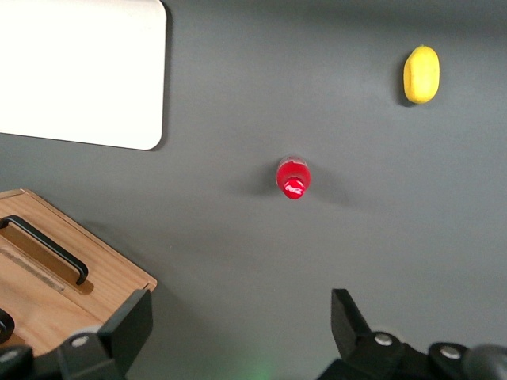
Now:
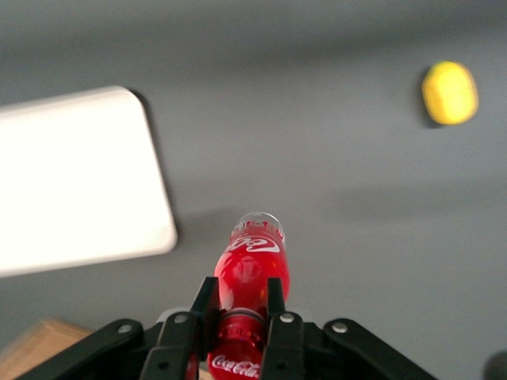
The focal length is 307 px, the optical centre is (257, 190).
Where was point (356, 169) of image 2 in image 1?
[330, 123]
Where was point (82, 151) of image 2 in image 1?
[105, 44]
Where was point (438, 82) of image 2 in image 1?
[414, 60]
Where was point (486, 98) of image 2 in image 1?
[452, 91]
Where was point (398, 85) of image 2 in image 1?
[382, 59]
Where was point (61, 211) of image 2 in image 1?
[71, 92]
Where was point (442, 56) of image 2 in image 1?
[424, 45]
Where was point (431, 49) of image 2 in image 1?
[416, 36]
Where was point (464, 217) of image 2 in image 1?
[412, 193]
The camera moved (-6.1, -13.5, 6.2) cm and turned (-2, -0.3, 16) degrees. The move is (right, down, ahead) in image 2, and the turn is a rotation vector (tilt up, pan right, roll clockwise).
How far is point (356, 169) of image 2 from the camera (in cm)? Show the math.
Match in image 1: (330, 123)
Lens distortion: small
With the camera's turn undone = (330, 123) rotated by (2, 0.3, -16) degrees = (309, 94)
Shift in y = 94 - 169 = -75 px
Pixels from centre = 94 - 190 = -96 px
Depth = (focal length * move down - pixels from centre * move ahead) / shift = (307 * (-13.5) - (-96) * 6.2) / (-75) = (-4144.5 - (-595.2)) / (-75) = -3549.3 / (-75) = 47.3 cm
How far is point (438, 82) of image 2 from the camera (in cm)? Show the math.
Match in image 1: (414, 60)
Lens distortion: small
With the camera's turn undone = (414, 60) rotated by (2, 0.3, -16) degrees = (375, 7)
Shift in y = 7 - 82 = -75 px
Pixels from centre = 7 - 190 = -183 px
Depth = (focal length * move down - pixels from centre * move ahead) / shift = (307 * (-13.5) - (-183) * 6.2) / (-75) = (-4144.5 - (-1134.6)) / (-75) = -3009.9 / (-75) = 40.1 cm
